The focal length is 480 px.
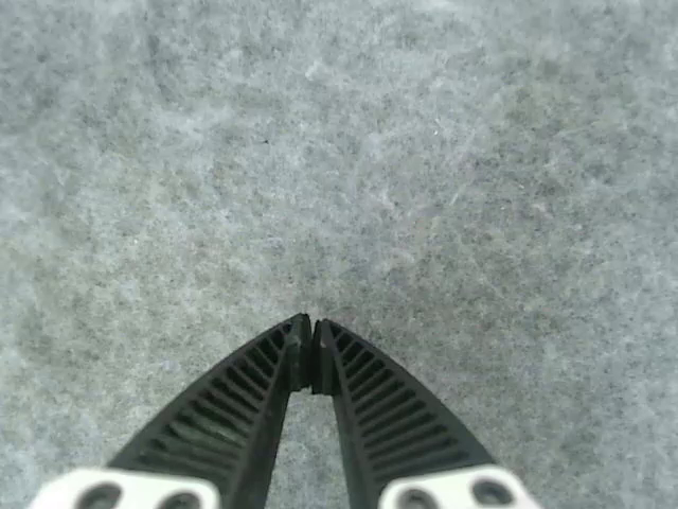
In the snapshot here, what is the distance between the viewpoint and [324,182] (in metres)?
0.176

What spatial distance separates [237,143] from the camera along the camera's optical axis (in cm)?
17.9

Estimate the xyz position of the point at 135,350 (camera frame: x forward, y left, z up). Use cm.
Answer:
(17.8, 7.9, -3.5)

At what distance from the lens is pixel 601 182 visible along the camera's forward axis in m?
0.167

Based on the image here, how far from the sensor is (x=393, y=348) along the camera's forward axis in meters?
0.170

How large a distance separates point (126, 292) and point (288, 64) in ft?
0.342

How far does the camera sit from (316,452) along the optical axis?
0.166 metres

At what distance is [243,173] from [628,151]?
0.138 meters

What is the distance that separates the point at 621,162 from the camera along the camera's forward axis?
16.7cm

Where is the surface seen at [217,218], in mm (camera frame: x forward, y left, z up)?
(178, 49, 14)

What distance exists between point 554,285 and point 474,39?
92 mm

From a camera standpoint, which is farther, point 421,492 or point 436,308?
point 436,308

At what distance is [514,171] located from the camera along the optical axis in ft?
0.556

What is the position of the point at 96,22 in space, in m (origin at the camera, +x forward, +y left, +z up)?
(0.175, 0.091, 0.085)

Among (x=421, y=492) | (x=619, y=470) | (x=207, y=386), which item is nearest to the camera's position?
(x=421, y=492)

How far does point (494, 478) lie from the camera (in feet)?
0.247

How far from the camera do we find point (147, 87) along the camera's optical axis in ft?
0.595

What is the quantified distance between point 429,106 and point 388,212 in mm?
41

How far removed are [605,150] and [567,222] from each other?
0.029m

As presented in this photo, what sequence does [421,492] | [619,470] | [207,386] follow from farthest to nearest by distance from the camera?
[619,470] > [207,386] > [421,492]

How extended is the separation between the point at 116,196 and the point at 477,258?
135 mm

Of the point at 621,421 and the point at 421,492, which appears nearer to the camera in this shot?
the point at 421,492

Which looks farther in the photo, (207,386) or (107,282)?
(107,282)
